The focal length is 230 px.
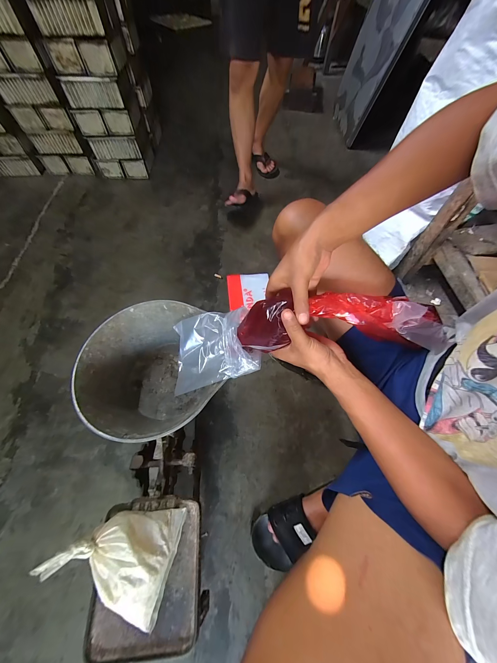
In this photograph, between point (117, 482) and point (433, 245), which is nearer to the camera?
point (117, 482)

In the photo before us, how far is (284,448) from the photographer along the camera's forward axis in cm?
60.2

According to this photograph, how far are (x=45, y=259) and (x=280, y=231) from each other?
38.49 inches

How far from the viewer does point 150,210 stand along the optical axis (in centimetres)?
106.4

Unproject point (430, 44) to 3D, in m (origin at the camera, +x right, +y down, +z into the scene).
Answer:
(0.783, -1.233, 1.006)

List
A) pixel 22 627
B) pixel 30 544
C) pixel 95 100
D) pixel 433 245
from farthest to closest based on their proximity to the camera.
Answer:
pixel 95 100
pixel 433 245
pixel 30 544
pixel 22 627

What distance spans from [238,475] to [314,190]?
1327 millimetres

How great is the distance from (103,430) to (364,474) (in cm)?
40.7

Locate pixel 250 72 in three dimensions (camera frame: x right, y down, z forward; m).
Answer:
(0.007, -0.887, 0.801)

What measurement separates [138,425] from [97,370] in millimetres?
128

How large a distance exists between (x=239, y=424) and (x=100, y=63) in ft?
4.641

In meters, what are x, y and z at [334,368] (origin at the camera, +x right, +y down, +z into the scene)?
(0.123, 0.053, 0.333)

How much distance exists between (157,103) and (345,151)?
111.3 centimetres

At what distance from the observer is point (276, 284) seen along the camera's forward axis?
363mm

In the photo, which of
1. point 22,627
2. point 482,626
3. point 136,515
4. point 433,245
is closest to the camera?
point 482,626

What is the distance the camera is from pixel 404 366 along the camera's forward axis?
0.410 metres

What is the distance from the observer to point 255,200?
1036mm

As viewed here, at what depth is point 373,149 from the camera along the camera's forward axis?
1375mm

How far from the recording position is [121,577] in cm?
32.3

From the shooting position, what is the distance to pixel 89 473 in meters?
0.558

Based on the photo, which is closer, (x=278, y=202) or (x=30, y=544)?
(x=30, y=544)

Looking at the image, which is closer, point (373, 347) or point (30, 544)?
point (373, 347)

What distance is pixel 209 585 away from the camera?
46.3 centimetres
